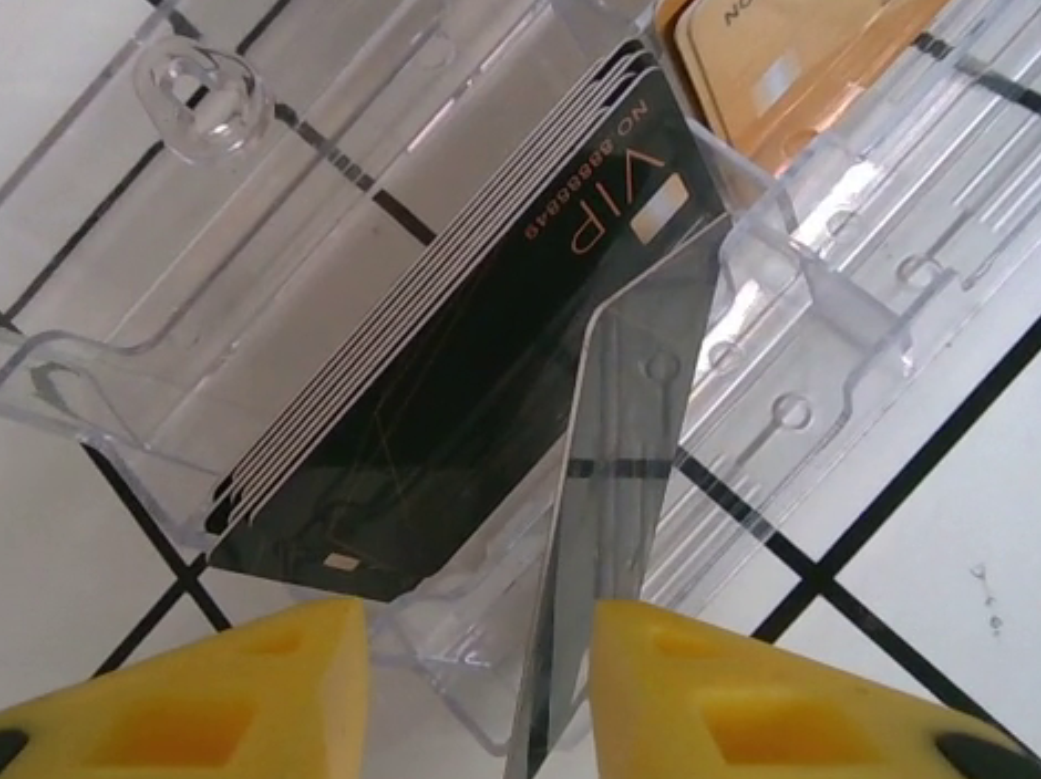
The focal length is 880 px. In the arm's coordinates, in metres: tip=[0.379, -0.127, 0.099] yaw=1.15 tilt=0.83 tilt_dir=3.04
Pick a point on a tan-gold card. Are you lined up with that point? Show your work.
Tan-gold card: at (807, 16)
Where the gripper would land if lowered vertically: (623, 626)
Gap right in the image ≈ 0.045 m
Gap up in the image ≈ 0.089 m
Image right, in the arm's axes = (cos(yaw), sin(yaw)) = (cos(1.15), sin(1.15)) = (0.408, 0.913)
Image up, in the arm's axes = (-sin(yaw), cos(yaw)) = (-0.913, 0.408)
Move = gap right × image right + gap up × image up = 0.045 × (0.408, 0.913) + 0.089 × (-0.913, 0.408) = (-0.063, 0.077) m
Target = tip + move = (0.379, -0.127) + (-0.063, 0.077) = (0.316, -0.050) m
Length of the move = √((-0.063)² + 0.077²) = 0.099 m
Lined up (within 0.02 m)? 0.099 ≥ 0.02, so no
